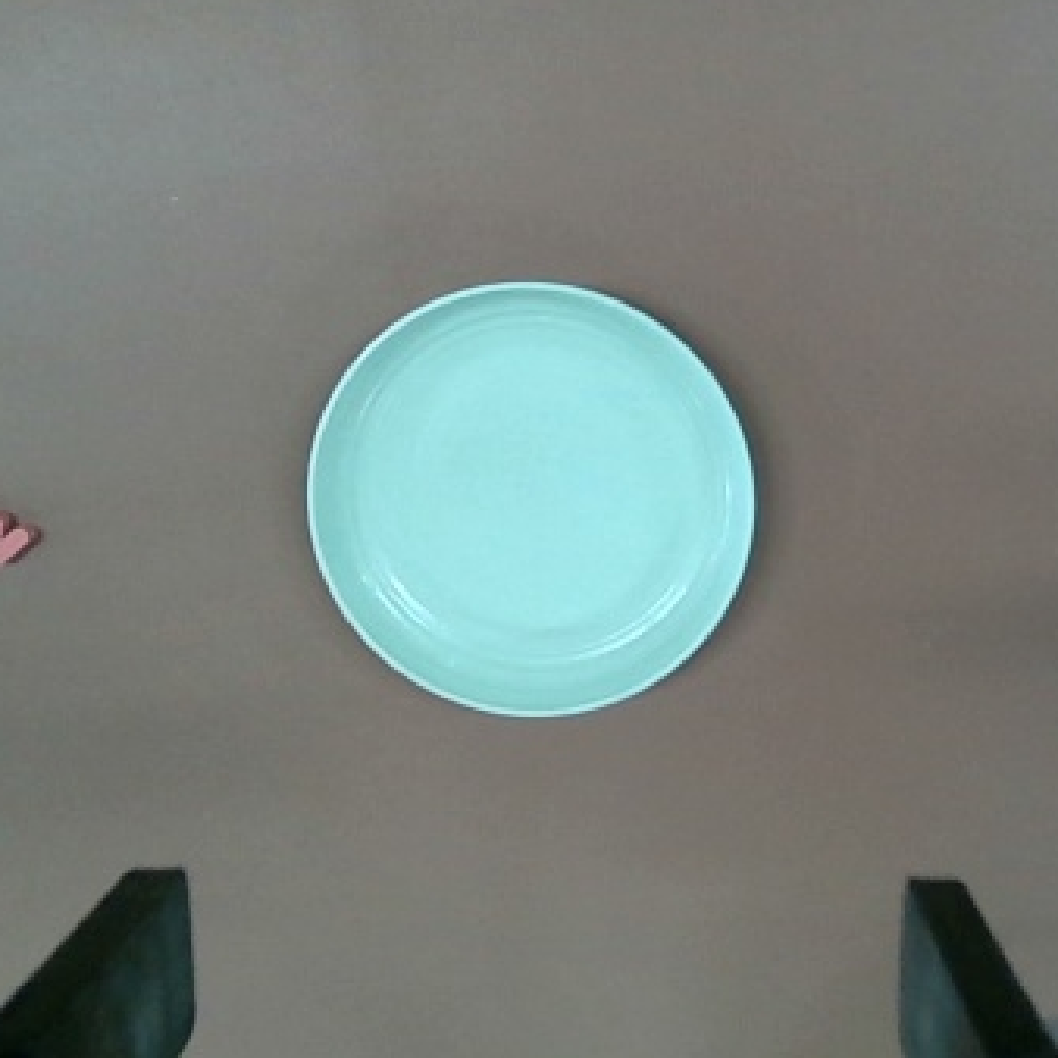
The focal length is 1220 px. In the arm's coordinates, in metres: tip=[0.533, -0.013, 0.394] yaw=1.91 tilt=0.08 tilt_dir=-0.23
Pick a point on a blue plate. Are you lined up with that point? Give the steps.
Blue plate: pixel (527, 458)
Spot straight below the gripper: (641, 439)
Gap right in the picture ~ -0.052 m
Gap up in the picture ~ -0.009 m
Picture right, in the arm's axes = (cos(yaw), sin(yaw)) = (cos(1.91), sin(1.91)) = (-0.333, 0.943)
Picture up, in the arm's axes = (-sin(yaw), cos(yaw)) = (-0.943, -0.333)
Move = gap right * picture right + gap up * picture up = -0.052 * (-0.333, 0.943) + (-0.009) * (-0.943, -0.333) = (0.026, -0.046) m
New position = tip + move = (0.533, -0.013) + (0.026, -0.046) = (0.559, -0.059) m
Length of the move = sqrt(0.026**2 + (-0.046)**2) = 0.053 m
Lined up (within 0.02 m)? 0.053 >= 0.02, so no
